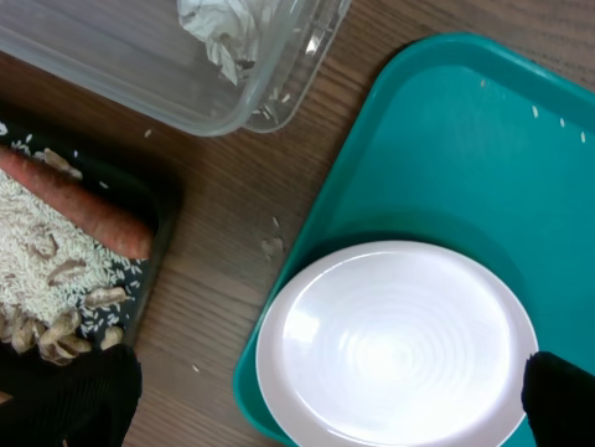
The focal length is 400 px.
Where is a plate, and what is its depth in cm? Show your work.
Position in the image: (394, 342)
Edges: (257, 343), (537, 343)
Size in pixels = 537 - 257 = 280 px
Actual size ≈ 19.0 cm
Distance = focal length · actual size / size in pixels = 400 · 19.0 / 280 = 27.1 cm
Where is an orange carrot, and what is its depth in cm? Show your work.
Position in the image: (72, 204)
Edges: (60, 212), (78, 183)
Size in pixels = √((78 - 60)² + (212 - 183)²) = 34 px
Actual size ≈ 2.2 cm
Distance = focal length · actual size / size in pixels = 400 · 2.2 / 34 = 25.9 cm
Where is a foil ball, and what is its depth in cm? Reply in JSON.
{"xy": [227, 30], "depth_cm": 20.0}
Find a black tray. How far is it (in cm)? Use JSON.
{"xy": [158, 204], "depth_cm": 25.5}
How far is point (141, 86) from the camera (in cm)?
25.5
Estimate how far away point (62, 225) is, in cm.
27.8
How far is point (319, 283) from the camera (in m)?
0.276
